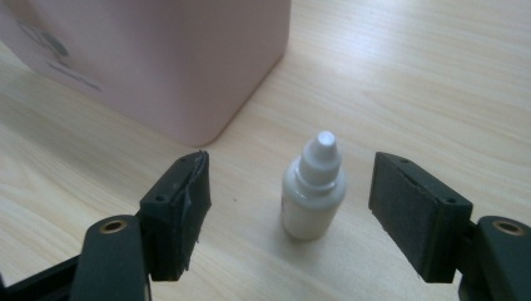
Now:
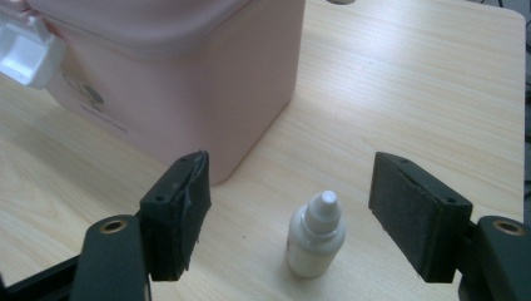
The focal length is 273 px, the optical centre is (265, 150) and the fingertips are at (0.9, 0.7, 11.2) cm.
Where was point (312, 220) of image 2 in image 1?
[307, 168]
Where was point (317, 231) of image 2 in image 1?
[313, 182]
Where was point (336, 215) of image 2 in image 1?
[335, 161]
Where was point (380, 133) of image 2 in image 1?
[382, 86]
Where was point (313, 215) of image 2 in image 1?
[308, 161]
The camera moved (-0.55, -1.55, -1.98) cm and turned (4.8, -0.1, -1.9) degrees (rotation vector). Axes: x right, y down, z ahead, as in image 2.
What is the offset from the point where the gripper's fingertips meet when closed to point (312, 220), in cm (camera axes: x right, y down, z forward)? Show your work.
Same point in image 1: (307, 168)
Lens distortion: small
Without the rotation = (307, 168) rotated by (-4.8, 0.1, 1.9) degrees = (307, 193)
Disparity in y = 193 − 220 = -27 px
Pixels from centre = 193 − 150 = 43 px
Depth = (focal length × move down − pixels from centre × move ahead) ÷ disparity = (273 × (-1.55) − 43 × (-1.98)) ÷ (-27) = (-423.15 − (-85.14)) ÷ (-27) = -338.01 ÷ (-27) = 12.5 cm
Right of the camera = (x − centre x) × depth ÷ focal length = (312 − 265) × 12.5 ÷ 273 = 2.2 cm
Down from the camera = (y − centre y) × depth ÷ focal length = (220 − 150) × 12.5 ÷ 273 = 3.2 cm
Offset = (right, down, depth) − fingertips = (2.2, 3.2, 12.5) − (0.9, 0.7, 11.2) = (1.3, 2.5, 1.3) cm
Would closing now pinch that exact spot? no
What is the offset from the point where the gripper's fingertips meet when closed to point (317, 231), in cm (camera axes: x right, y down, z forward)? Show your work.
Same point in image 1: (313, 182)
Lens distortion: small
Without the rotation = (313, 182) rotated by (-4.8, 0.1, 1.9) degrees = (313, 207)
Disparity in y = 207 − 231 = -24 px
Pixels from centre = 207 − 150 = 57 px
Depth = (focal length × move down − pixels from centre × move ahead) ÷ disparity = (273 × (-1.55) − 57 × (-1.98)) ÷ (-24) = (-423.15 − (-112.86)) ÷ (-24) = -310.29 ÷ (-24) = 12.9 cm
Right of the camera = (x − centre x) × depth ÷ focal length = (317 − 265) × 12.9 ÷ 273 = 2.5 cm
Down from the camera = (y − centre y) × depth ÷ focal length = (231 − 150) × 12.9 ÷ 273 = 3.8 cm
Offset = (right, down, depth) − fingertips = (2.5, 3.8, 12.9) − (0.9, 0.7, 11.2) = (1.6, 3.1, 1.7) cm
Would closing now pinch that exact spot? no
